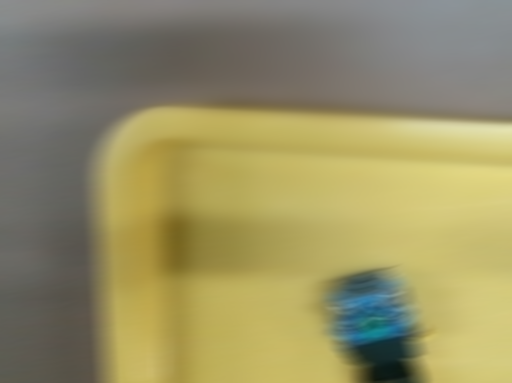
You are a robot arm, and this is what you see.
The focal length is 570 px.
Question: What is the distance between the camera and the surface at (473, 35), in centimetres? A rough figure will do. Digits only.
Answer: 24

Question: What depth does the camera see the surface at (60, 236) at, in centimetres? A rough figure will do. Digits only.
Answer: 30

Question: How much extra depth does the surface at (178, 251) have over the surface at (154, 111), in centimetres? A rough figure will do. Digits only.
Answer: 5

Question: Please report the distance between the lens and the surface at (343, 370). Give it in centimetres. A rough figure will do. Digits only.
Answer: 30

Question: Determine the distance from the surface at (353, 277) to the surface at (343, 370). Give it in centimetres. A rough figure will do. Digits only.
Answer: 6

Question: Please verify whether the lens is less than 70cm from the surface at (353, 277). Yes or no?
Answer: Yes.

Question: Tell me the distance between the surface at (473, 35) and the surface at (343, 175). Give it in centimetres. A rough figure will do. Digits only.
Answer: 8

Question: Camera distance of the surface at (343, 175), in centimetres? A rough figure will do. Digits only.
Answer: 27

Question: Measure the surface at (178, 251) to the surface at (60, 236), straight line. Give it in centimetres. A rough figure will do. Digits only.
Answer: 6

